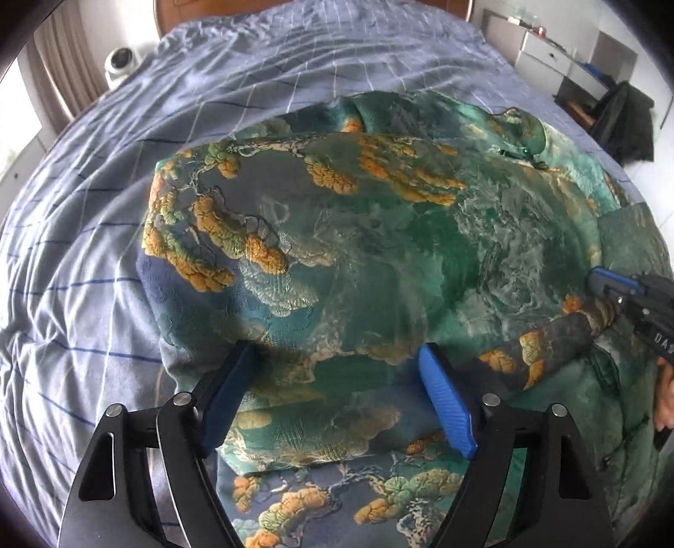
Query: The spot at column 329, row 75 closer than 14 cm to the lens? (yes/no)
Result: No.
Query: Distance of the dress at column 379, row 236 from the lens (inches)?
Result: Maybe 4.3 in.
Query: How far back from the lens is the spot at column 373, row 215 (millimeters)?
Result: Around 110 mm.
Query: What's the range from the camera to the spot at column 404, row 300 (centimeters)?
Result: I'd say 10.5 cm.
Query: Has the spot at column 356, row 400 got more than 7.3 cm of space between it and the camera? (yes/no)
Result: Yes.
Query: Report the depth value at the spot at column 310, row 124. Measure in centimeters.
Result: 15.7 cm from the camera.
